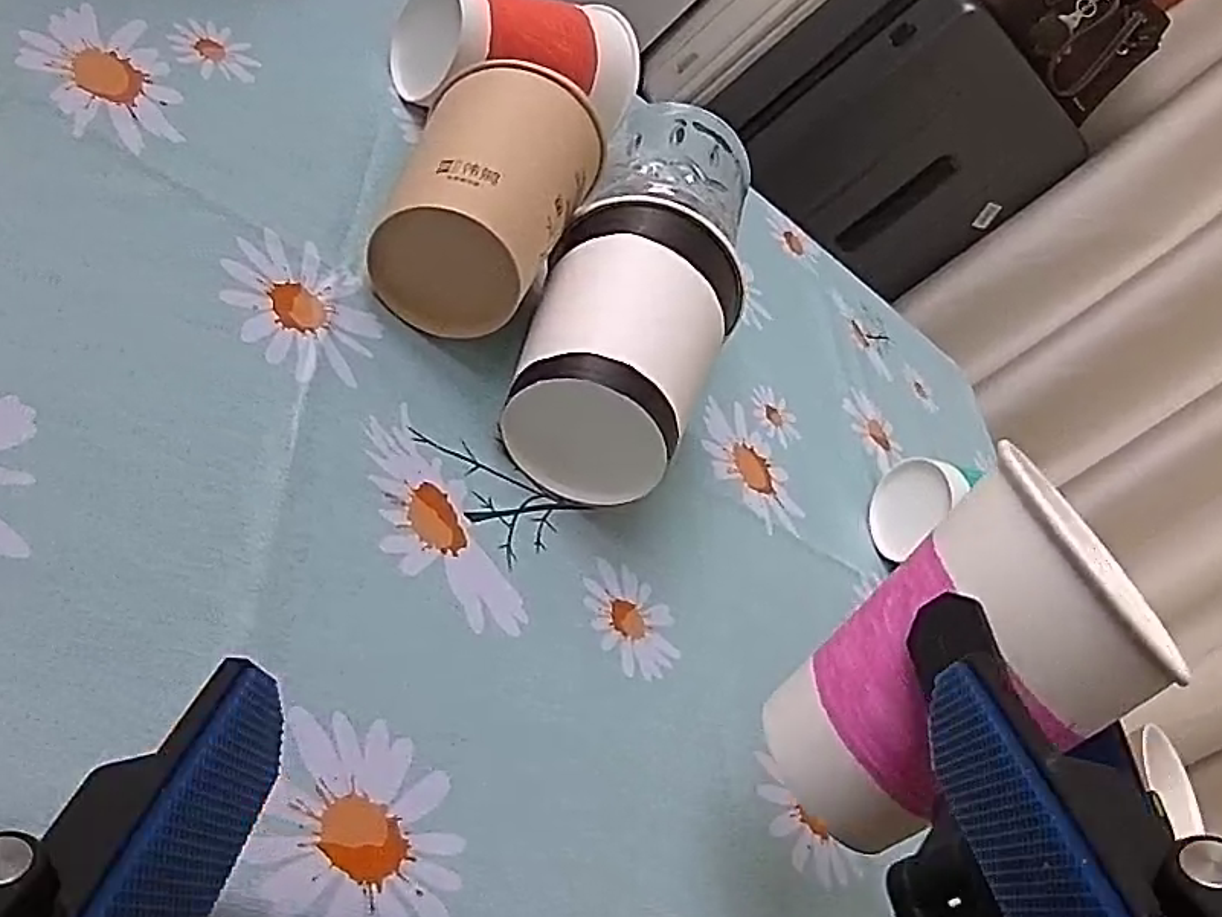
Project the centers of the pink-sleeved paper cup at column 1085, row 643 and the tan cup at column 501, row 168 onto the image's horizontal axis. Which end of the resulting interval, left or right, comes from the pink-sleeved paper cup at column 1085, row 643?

right

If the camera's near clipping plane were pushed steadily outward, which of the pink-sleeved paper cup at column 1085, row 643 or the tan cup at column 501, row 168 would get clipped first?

the pink-sleeved paper cup

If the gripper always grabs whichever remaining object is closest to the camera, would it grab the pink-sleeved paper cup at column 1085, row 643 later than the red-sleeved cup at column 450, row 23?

no

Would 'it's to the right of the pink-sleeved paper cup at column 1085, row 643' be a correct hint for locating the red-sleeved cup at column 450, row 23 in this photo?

no

